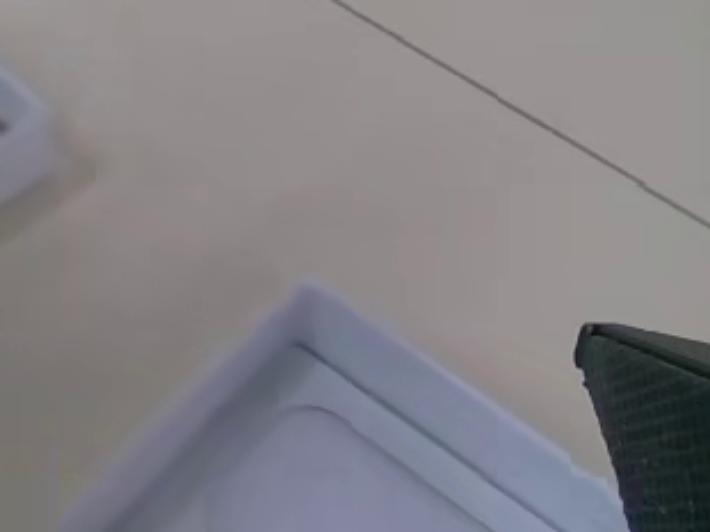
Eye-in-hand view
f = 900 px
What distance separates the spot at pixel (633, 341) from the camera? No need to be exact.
It's about 4 inches away.

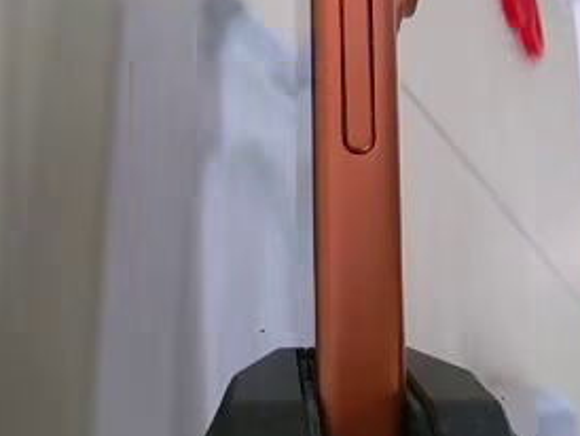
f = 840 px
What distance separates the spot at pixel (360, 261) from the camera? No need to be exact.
It's about 3 inches away.

